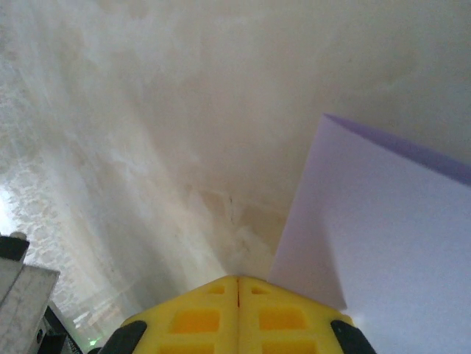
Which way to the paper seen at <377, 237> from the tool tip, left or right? right
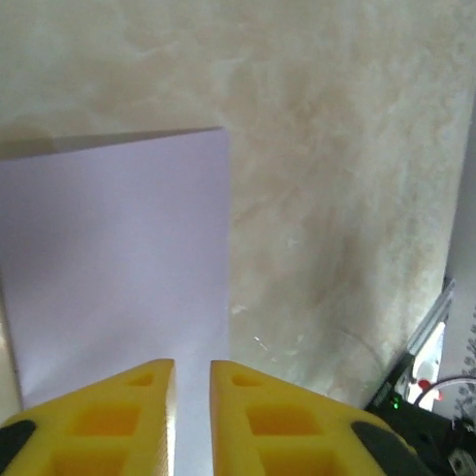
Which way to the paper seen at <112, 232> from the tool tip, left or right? left
